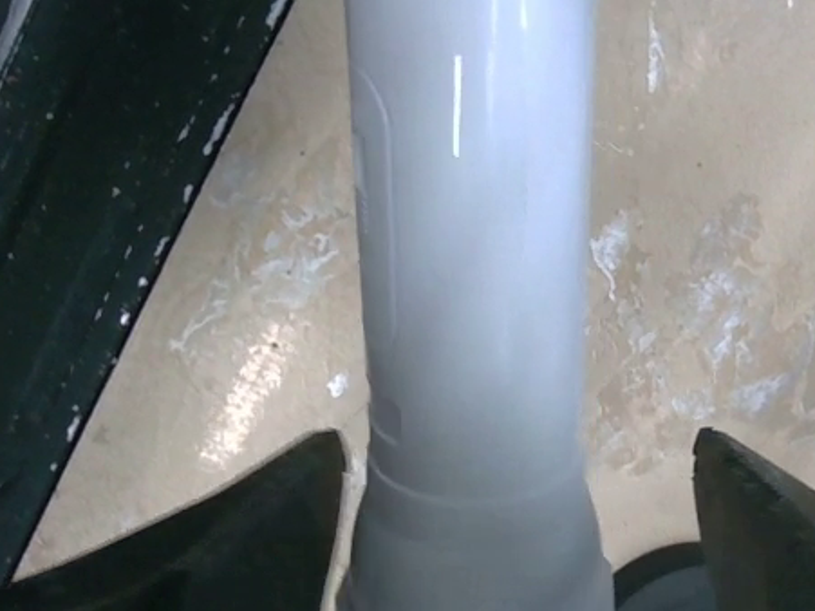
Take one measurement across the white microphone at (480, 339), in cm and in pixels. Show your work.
Physical size ≈ 3.1 cm
Edge pixels: (365, 339), (582, 339)
Size in the image = 582 − 365 = 217 px
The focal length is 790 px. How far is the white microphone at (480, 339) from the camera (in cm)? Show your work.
Distance = focal length × physical size ÷ size in the image = 790 × 3.1 ÷ 217 = 11.3 cm
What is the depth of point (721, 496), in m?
0.124
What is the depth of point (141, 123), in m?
0.246
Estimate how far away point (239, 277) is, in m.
0.271
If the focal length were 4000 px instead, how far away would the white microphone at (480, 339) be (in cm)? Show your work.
Distance = focal length × physical size ÷ size in the image = 4000 × 3.1 ÷ 217 = 57.1 cm
